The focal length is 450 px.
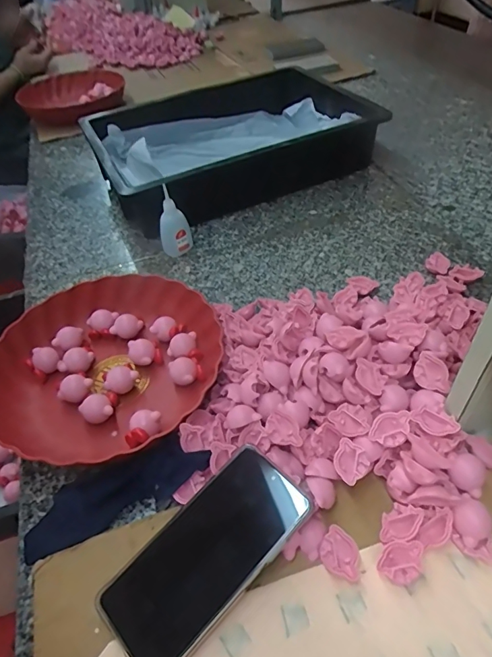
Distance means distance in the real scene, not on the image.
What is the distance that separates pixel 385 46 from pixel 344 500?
114.9cm

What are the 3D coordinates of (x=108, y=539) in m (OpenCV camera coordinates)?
(-0.113, 0.174, 0.369)

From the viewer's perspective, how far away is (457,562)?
33.9 cm

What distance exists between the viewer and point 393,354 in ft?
1.332

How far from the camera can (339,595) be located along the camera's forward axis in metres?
0.331

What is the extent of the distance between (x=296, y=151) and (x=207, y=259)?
213 millimetres

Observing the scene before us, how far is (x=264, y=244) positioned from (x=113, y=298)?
225 mm

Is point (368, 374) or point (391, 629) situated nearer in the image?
point (391, 629)

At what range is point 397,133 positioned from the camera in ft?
2.741

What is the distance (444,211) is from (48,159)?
2.332ft

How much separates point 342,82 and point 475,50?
322mm

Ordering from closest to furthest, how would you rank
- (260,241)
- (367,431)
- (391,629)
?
1. (391,629)
2. (367,431)
3. (260,241)

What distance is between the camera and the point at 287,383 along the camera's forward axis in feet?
1.387

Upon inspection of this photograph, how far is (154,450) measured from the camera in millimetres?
385

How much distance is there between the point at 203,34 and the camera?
1.255 meters

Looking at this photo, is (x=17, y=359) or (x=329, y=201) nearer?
(x=17, y=359)

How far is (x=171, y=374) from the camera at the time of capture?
46.5 centimetres

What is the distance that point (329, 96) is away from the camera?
778 mm

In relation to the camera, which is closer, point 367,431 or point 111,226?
point 367,431

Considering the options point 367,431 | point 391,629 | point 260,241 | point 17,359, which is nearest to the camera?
point 391,629

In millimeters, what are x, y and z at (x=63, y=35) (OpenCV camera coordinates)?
(-528, -848, 1298)

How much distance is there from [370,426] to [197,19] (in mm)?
1352

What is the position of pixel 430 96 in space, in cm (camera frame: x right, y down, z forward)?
(37.9, -47.6, 92.2)
